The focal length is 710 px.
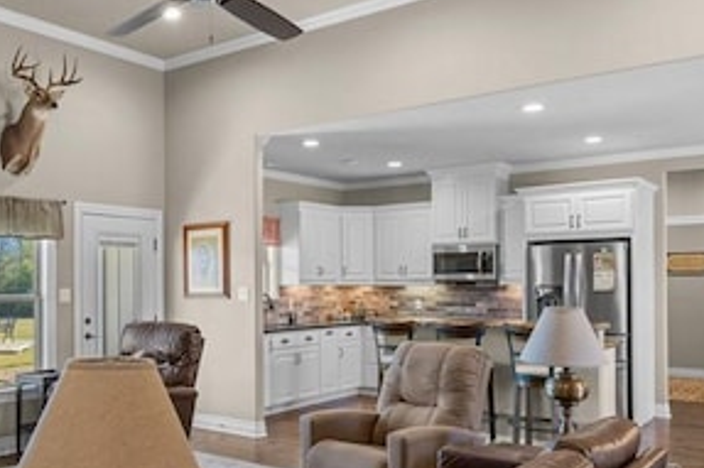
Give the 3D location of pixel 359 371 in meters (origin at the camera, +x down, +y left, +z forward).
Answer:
(1.80, -0.03, 9.35)

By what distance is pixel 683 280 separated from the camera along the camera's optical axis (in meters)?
10.7

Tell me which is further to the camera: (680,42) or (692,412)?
(692,412)

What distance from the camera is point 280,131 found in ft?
19.9

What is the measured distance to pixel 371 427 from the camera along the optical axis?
13.9 feet

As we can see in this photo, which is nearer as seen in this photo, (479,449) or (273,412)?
(479,449)

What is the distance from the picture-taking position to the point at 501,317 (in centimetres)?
918

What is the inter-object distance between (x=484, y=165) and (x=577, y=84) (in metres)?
3.86

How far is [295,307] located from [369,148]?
258cm

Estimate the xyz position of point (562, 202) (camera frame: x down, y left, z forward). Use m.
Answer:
(-0.31, -2.16, 8.35)

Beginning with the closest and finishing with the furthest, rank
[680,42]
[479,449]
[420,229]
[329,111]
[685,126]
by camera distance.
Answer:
[479,449]
[680,42]
[329,111]
[685,126]
[420,229]

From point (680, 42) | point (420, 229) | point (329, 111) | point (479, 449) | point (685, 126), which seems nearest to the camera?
point (479, 449)

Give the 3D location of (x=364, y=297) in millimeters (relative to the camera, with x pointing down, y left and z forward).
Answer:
(928, -96, 10310)

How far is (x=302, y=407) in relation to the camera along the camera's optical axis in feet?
26.2

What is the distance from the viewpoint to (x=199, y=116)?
21.3 feet

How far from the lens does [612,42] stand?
477 centimetres

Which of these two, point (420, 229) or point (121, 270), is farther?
point (420, 229)

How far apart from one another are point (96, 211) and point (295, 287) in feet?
12.3

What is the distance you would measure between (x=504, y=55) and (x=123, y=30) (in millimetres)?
2552

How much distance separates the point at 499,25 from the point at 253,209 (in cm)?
239

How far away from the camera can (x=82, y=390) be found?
3.98ft

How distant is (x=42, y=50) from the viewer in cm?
556

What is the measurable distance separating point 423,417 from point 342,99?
2.63 m
